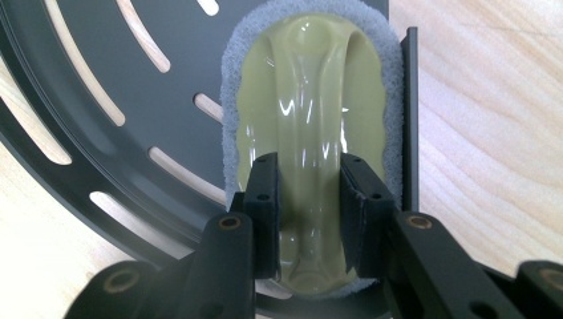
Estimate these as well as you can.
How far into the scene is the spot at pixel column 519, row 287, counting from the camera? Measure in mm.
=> Estimated at 57 mm.
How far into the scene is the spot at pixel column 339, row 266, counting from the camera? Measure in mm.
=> Estimated at 94 mm.
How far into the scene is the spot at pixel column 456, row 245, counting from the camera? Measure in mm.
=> Estimated at 62 mm.
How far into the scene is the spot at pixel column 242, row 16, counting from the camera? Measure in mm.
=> Estimated at 152 mm.
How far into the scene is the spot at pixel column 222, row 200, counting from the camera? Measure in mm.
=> Estimated at 164 mm.
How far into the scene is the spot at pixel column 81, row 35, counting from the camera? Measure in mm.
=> Estimated at 162 mm.
